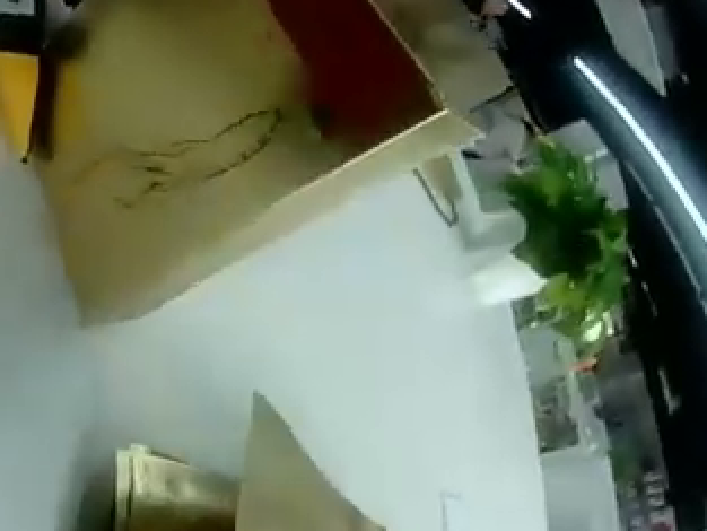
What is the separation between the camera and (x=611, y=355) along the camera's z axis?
215.69 inches

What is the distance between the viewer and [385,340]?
1.341 ft

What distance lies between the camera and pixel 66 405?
144mm

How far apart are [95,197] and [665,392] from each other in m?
6.36

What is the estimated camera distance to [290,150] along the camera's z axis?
0.398ft

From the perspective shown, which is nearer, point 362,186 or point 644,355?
point 362,186

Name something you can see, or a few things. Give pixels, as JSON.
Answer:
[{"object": "thin gold foil-wrapped mask packet", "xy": [301, 527]}]

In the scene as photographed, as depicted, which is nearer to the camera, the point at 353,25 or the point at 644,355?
the point at 353,25

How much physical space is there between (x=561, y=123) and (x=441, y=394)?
19.272ft

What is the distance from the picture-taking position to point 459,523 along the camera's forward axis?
1.363 ft

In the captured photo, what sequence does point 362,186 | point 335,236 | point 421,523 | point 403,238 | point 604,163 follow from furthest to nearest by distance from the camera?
point 604,163
point 403,238
point 335,236
point 421,523
point 362,186

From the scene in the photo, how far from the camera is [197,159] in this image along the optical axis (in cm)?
13.3

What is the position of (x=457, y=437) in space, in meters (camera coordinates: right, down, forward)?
(0.117, 0.177, 0.485)

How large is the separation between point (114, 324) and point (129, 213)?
56mm

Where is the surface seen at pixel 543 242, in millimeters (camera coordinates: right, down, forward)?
(321, -50, 770)

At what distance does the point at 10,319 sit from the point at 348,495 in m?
0.22

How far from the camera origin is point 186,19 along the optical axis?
12.9 centimetres

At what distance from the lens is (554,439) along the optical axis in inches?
124.71
